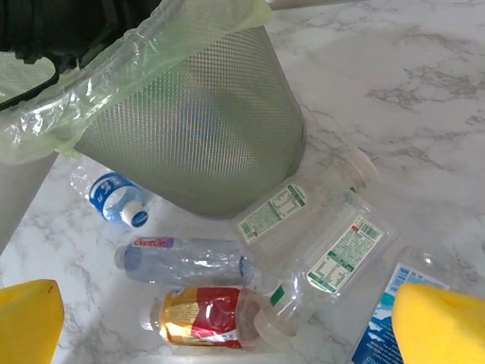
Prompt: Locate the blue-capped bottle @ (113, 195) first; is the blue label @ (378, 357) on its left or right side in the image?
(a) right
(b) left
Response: a

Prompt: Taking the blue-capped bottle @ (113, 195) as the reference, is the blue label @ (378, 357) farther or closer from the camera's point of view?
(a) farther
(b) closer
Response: b

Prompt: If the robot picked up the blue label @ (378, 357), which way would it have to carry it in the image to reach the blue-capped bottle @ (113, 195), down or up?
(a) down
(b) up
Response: b

